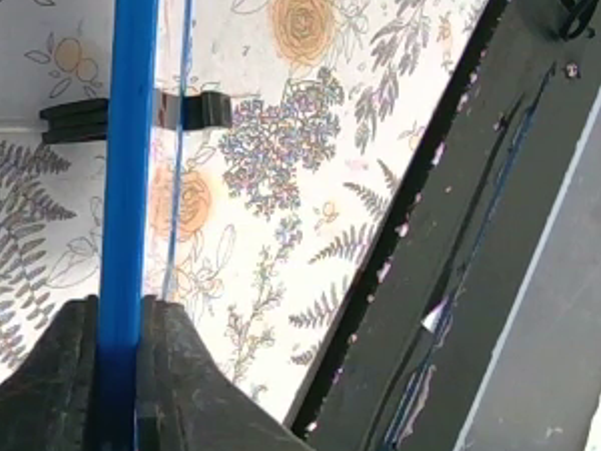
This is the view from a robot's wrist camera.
pixel (185,21) camera depth (centimetres) = 35.1
pixel (429,205)/pixel (197,217) closer to camera = pixel (197,217)
measured depth of pixel (207,37) (centimetres) = 36.1
pixel (429,171) depth estimate (centimetres) = 48.7
measured depth of pixel (205,301) (centimetres) = 37.6
distance between pixel (207,37) and pixel (429,171) (centimetres) = 17.3
real distance pixel (205,301) to pixel (429,205) (centimetres) = 16.4
